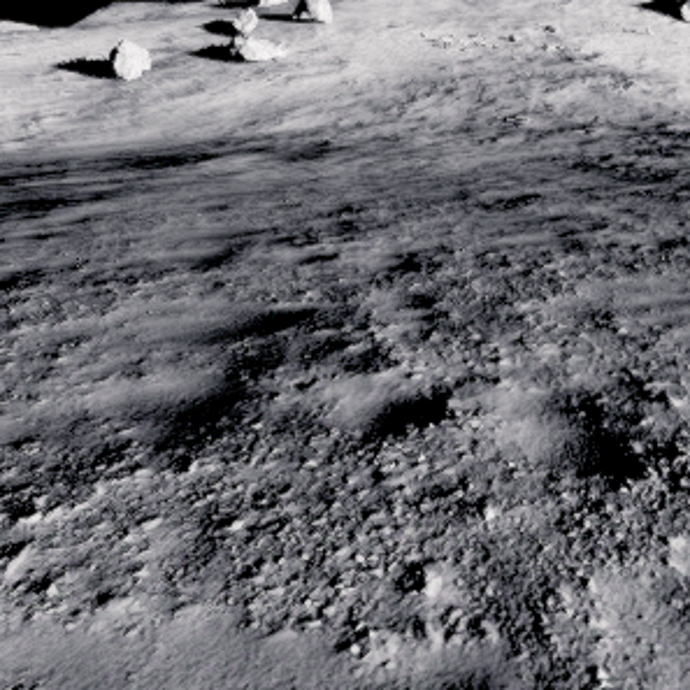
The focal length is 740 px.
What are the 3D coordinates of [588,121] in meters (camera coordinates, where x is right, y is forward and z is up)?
(9.19, 27.97, 8.59)

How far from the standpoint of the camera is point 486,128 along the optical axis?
27355 millimetres

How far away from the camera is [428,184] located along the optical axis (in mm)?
14305

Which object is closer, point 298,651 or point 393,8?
point 298,651

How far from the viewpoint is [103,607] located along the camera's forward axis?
277cm

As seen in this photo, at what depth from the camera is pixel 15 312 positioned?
20.5ft

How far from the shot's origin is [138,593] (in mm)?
2848

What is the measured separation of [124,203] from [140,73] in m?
30.7

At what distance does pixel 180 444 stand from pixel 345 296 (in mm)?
3028

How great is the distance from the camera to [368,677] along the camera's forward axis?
2.51 meters

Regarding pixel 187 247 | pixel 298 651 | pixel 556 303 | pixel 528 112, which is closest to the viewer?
pixel 298 651

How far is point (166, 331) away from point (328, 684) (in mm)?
3729

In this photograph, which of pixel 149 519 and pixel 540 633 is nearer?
pixel 540 633

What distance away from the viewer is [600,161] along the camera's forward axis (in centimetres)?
1759

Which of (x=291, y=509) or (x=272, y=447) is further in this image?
(x=272, y=447)

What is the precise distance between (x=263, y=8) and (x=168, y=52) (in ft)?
79.3

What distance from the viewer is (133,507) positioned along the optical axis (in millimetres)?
3384

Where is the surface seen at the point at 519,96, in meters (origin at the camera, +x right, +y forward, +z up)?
(8.09, 34.12, 11.77)

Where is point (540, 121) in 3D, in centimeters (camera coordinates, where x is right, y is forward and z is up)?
(748, 2836, 874)

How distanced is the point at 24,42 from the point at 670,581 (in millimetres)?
54305

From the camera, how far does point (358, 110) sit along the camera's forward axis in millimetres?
32945

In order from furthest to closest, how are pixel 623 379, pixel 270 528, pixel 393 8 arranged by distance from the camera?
pixel 393 8
pixel 623 379
pixel 270 528

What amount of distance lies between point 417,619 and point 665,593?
0.93 metres
